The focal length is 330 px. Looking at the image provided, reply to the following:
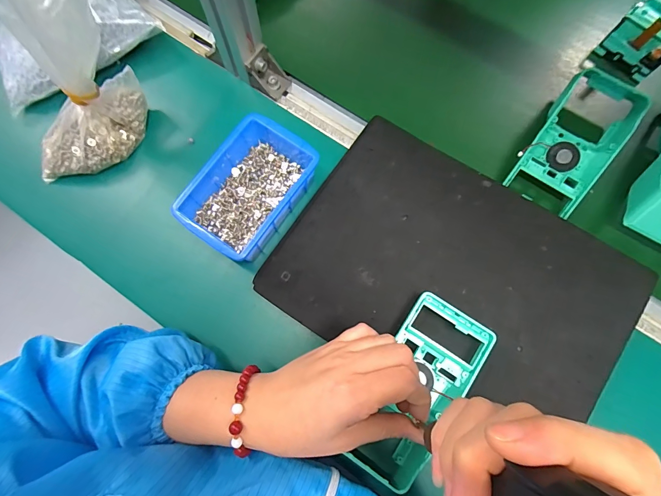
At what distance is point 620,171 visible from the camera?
1.368 ft

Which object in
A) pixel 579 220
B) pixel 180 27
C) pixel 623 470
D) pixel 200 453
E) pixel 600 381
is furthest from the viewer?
pixel 180 27

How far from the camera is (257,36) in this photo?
0.402 meters

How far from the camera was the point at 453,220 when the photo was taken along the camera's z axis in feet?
1.214

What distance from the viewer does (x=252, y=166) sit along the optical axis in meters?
0.403

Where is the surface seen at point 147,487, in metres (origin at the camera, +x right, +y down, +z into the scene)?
(-0.120, 0.158, 0.210)

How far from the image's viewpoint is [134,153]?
418mm

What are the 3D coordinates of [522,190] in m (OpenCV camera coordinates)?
(0.231, -0.068, 0.413)

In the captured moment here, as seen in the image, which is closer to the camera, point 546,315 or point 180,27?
point 546,315

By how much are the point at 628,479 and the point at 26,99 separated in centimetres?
63.1

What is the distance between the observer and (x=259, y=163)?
404mm

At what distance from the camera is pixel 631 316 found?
346 mm

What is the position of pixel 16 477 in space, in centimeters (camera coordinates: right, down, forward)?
(-17.4, 12.7, 17.5)

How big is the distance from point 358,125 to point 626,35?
350 mm

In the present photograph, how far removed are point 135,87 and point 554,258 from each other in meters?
0.516

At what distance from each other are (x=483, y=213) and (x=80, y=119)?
18.08 inches

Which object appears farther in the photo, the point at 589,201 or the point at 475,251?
the point at 589,201

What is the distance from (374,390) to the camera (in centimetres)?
22.8

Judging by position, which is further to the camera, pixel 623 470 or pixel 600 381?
pixel 600 381

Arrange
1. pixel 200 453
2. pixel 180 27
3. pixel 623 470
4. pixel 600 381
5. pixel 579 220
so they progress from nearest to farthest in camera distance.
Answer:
1. pixel 623 470
2. pixel 200 453
3. pixel 600 381
4. pixel 579 220
5. pixel 180 27

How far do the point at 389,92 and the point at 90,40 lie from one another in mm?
477

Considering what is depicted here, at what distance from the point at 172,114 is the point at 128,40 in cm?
9.6

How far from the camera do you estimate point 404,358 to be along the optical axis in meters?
0.245
